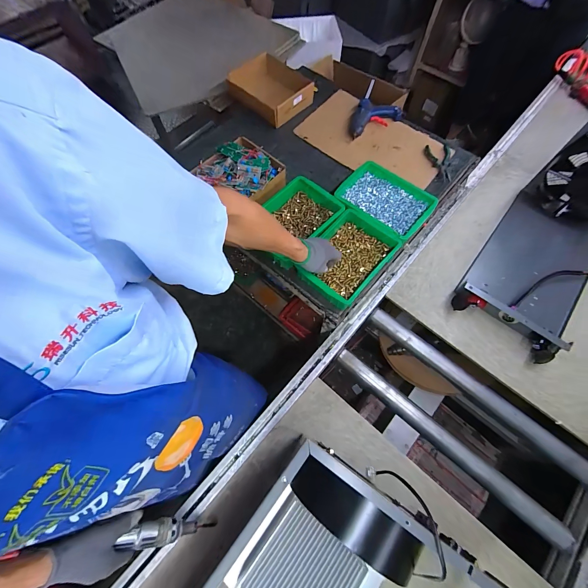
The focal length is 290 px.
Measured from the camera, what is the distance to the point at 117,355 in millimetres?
229

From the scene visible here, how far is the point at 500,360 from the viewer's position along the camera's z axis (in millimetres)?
705

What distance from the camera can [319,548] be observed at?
1.576 ft

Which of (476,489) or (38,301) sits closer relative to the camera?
(38,301)

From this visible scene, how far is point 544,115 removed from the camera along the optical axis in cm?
105.3

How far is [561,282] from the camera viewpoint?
30.09 inches

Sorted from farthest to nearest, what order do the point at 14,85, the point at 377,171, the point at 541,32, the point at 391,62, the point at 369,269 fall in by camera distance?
the point at 391,62, the point at 541,32, the point at 377,171, the point at 369,269, the point at 14,85

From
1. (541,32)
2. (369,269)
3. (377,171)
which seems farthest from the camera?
(541,32)

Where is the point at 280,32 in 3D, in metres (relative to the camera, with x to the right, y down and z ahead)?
(-0.061, -1.161, 1.295)

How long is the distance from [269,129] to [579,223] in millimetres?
1002

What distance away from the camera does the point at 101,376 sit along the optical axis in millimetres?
225

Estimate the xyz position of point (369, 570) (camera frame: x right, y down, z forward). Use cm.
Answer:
(12.0, 44.2, 46.5)

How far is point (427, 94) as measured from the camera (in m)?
1.923

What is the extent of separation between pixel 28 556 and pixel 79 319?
45.9 cm

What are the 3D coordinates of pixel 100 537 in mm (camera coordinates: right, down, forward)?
(-305, 383, 459)

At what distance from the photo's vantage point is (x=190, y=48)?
1381 millimetres

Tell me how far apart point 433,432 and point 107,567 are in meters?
0.667

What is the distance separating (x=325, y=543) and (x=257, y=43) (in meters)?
1.721

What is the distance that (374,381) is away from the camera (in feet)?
2.329

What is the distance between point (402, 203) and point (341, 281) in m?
0.313

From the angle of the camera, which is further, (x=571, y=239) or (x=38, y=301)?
(x=571, y=239)

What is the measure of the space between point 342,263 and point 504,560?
689mm

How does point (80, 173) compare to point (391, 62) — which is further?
point (391, 62)
